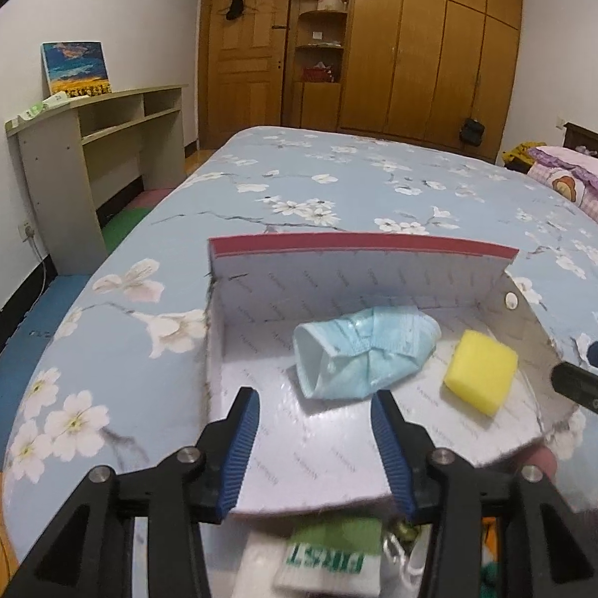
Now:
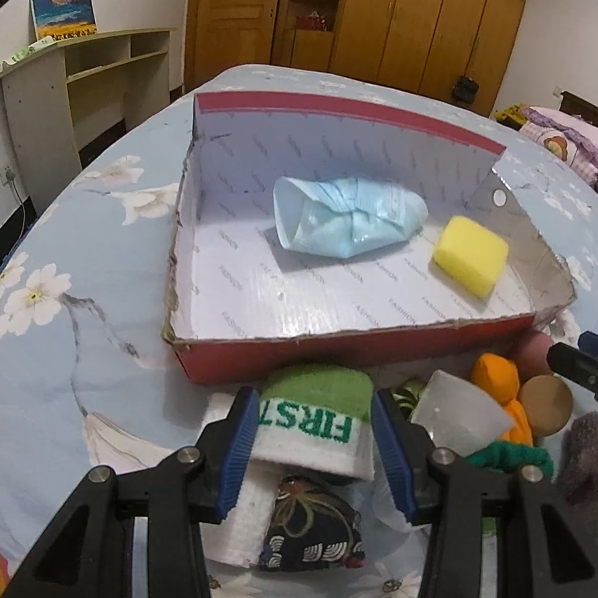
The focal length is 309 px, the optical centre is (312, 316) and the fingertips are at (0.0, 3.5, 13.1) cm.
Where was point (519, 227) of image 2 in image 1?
[530, 331]
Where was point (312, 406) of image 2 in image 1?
[333, 549]
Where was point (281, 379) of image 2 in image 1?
[307, 526]
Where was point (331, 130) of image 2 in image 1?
[346, 263]
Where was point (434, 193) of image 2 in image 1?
[447, 302]
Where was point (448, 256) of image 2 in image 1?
[458, 384]
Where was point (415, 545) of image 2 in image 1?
out of view
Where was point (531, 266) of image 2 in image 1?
[540, 370]
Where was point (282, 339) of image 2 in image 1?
[308, 507]
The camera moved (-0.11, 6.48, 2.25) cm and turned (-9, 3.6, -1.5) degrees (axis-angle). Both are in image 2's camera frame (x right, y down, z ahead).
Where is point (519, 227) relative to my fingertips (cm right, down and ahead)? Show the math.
Same point in image 1: (530, 331)
Lens distortion: too large to triangulate
Estimated depth ≈ 23.3 cm
Right of the camera ≈ 19.4 cm
Down from the camera ≈ -8.4 cm
From the fingertips = (right, down, depth) − fingertips = (19.4, -8.4, 23.3) − (0.0, 3.5, 13.1) = (19.4, -11.9, 10.2) cm
Between the fingers? no
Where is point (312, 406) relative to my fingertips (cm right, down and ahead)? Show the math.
Same point in image 1: (333, 549)
Lens distortion: too large to triangulate
Estimated depth ≈ 12.2 cm
Right of the camera = (x − centre x) × depth / focal length = (312 − 312) × 12.2 / 309 = 0.0 cm
Down from the camera = (y − centre y) × depth / focal length = (406 − 316) × 12.2 / 309 = 3.6 cm
From the fingertips = (right, down, depth) − fingertips = (0.0, 3.6, 12.2) − (0.0, 3.5, 13.1) = (0.0, 0.1, -0.9) cm
Between the fingers? yes
